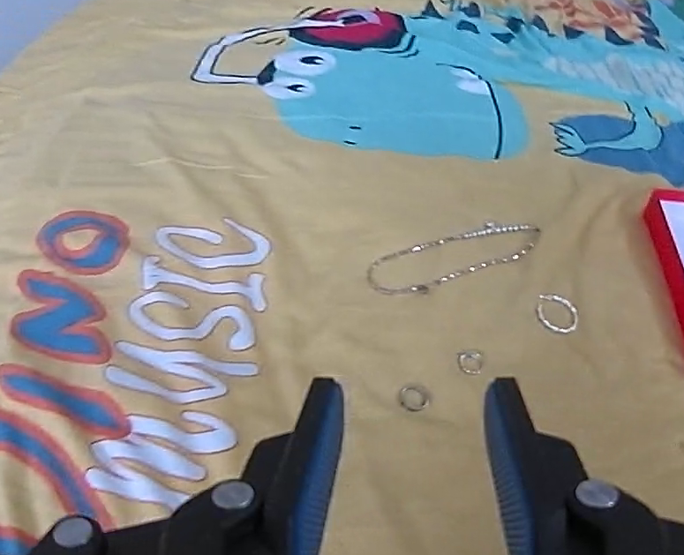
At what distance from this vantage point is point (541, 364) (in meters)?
0.411

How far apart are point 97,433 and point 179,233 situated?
0.217 meters

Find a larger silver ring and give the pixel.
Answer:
(557, 312)

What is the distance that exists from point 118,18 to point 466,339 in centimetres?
97.0

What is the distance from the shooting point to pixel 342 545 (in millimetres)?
313

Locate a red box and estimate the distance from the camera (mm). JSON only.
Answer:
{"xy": [674, 280], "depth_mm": 440}

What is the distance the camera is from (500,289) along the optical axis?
1.520 ft

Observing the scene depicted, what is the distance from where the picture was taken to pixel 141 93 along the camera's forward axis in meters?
0.710

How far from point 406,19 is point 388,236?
1.786 ft

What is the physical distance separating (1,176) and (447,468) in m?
0.614

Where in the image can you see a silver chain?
(454, 255)

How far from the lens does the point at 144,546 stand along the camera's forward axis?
76 mm

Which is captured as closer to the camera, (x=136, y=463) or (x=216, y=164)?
(x=136, y=463)

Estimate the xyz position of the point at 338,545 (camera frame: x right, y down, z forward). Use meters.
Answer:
(-0.006, 0.169, 0.313)

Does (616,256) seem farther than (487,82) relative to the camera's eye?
No

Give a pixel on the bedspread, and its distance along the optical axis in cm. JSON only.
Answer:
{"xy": [158, 152], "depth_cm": 59.5}

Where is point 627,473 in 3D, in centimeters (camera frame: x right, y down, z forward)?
(20.4, 14.7, 33.8)

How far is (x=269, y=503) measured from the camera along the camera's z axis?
0.081 metres

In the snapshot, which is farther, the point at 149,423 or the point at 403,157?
the point at 403,157

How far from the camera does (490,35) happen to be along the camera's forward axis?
0.831m

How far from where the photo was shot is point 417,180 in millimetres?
560
